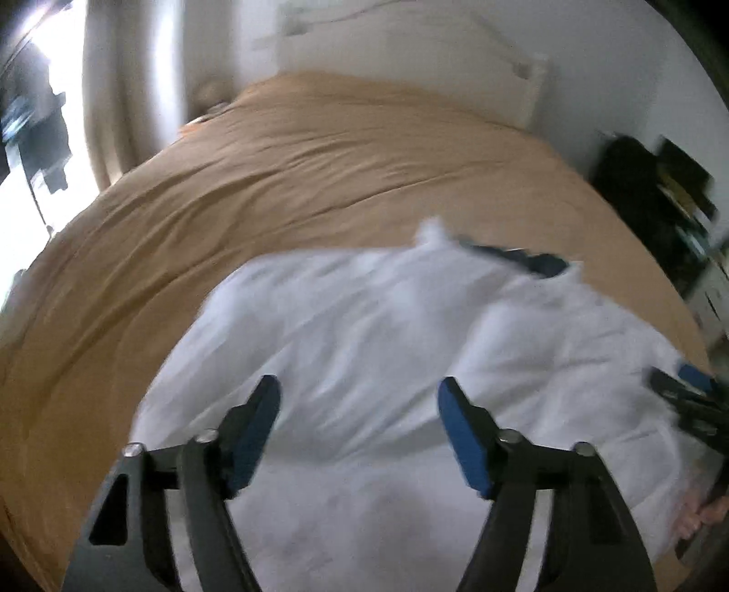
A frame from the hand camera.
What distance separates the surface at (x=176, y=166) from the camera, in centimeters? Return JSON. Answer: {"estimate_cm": 43.1}
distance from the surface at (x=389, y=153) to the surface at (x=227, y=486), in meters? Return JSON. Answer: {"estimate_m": 0.611}
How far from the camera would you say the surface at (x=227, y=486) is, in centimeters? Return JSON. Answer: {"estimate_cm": 6.0}
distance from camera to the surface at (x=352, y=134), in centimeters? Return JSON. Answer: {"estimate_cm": 58.4}
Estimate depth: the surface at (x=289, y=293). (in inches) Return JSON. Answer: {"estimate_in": 8.9}
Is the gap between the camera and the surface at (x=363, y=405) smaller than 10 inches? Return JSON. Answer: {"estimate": true}
